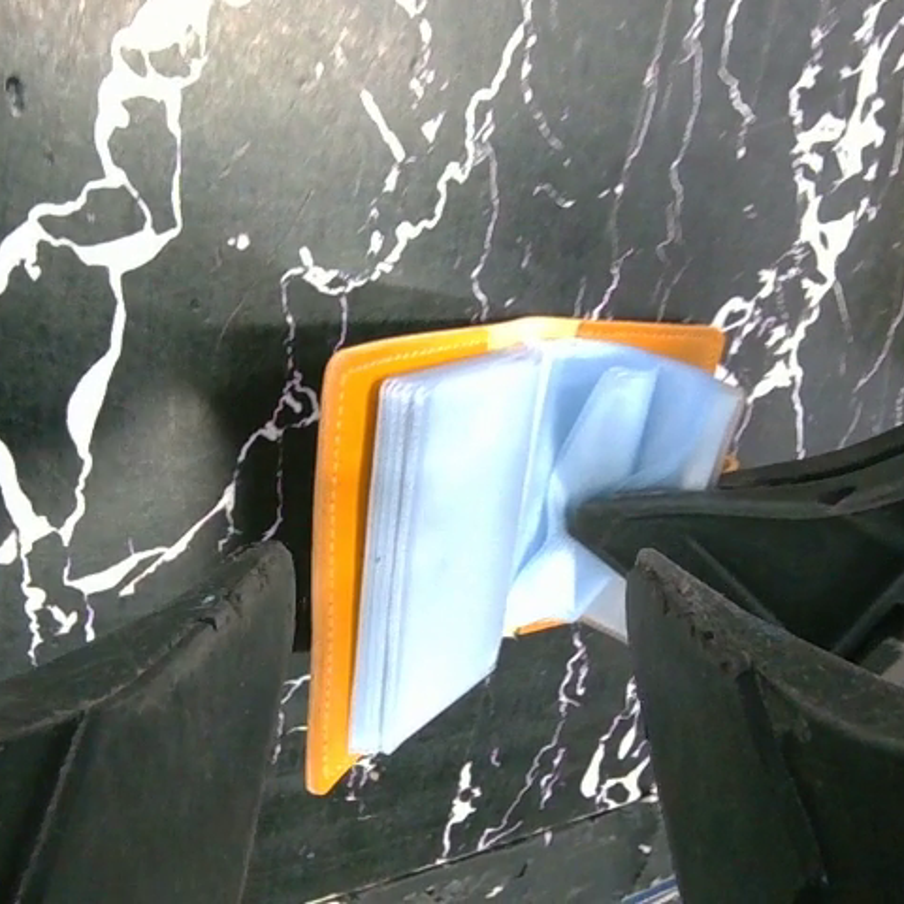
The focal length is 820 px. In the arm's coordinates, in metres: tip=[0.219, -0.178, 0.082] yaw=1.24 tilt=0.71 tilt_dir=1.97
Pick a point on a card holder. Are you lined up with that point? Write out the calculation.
Card holder: at (364, 366)
Spot straight below the gripper: (385, 497)
Gap right in the image ~ -0.001 m
Gap up in the image ~ 0.027 m
Image right, in the arm's axes = (cos(yaw), sin(yaw)) = (cos(1.24), sin(1.24)) = (0.325, 0.946)
Image up, in the arm's axes = (-sin(yaw), cos(yaw)) = (-0.946, 0.325)
Move = gap right * image right + gap up * image up = -0.001 * (0.325, 0.946) + 0.027 * (-0.946, 0.325) = (-0.026, 0.008) m
New position = tip + move = (0.219, -0.178) + (-0.026, 0.008) = (0.193, -0.170) m
Distance to move = sqrt((-0.026)**2 + 0.008**2) = 0.027 m
Lined up (within 0.02 m)? 0.027 >= 0.02, so no
